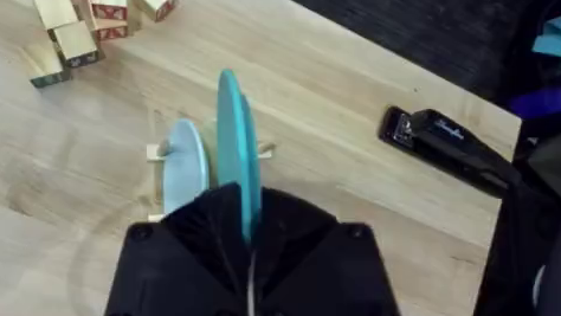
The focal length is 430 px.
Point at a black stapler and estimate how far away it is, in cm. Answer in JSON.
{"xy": [421, 133], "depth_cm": 45.9}
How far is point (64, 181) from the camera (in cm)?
40.6
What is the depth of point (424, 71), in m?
0.53
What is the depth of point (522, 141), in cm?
157.8
